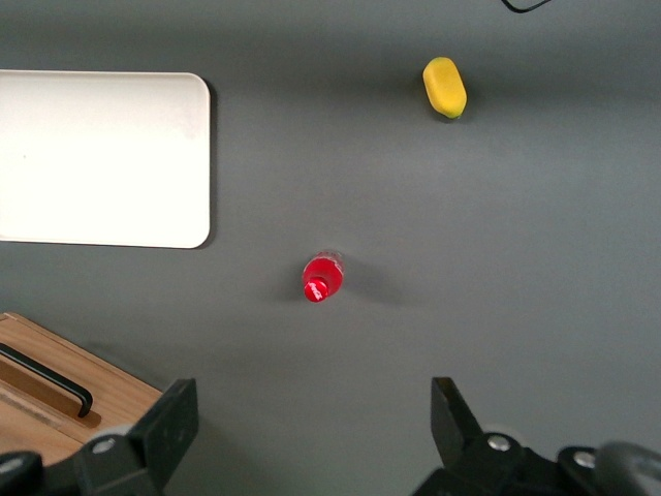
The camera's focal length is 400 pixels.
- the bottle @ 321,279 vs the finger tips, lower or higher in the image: Higher.
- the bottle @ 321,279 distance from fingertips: 30.8 cm.
